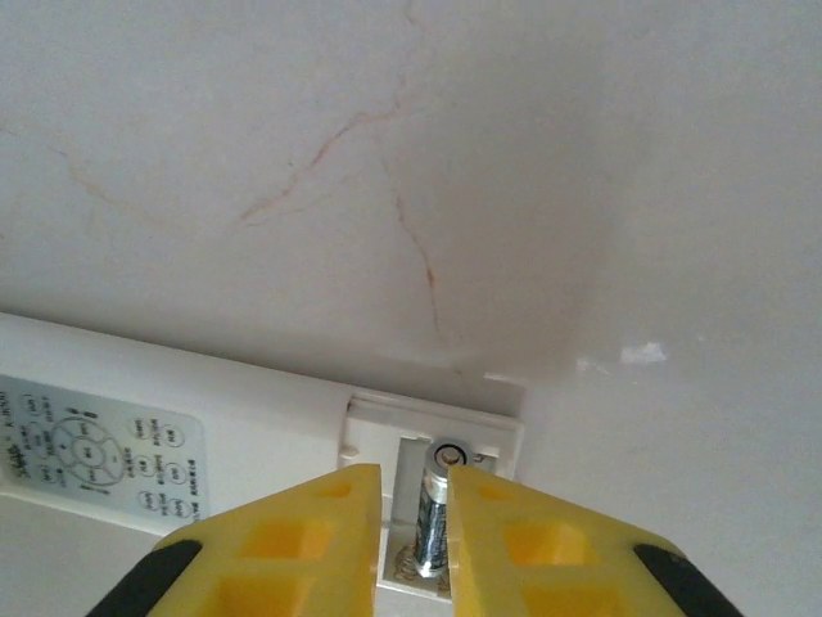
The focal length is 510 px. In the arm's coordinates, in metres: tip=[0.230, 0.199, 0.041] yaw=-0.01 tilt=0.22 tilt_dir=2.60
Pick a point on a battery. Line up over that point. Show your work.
Battery: pixel (446, 453)
Where the gripper would land: (428, 443)
Gap right in the image ≈ 0.004 m
Gap up in the image ≈ -0.001 m
Image right, in the arm's axes = (cos(yaw), sin(yaw)) = (cos(-0.01), sin(-0.01)) = (1.000, -0.010)
Image up, in the arm's axes = (-sin(yaw), cos(yaw)) = (0.010, 1.000)
Move = gap right × image right + gap up × image up = 0.004 × (1.000, -0.010) + (-0.001) × (0.010, 1.000) = (0.004, -0.001) m
Target = tip + move = (0.230, 0.199) + (0.004, -0.001) = (0.234, 0.198) m
Distance to move = √(0.004² + (-0.001)²) = 0.004 m
Lined up to begin with (within 0.02 m)? 0.004 < 0.02, so yes
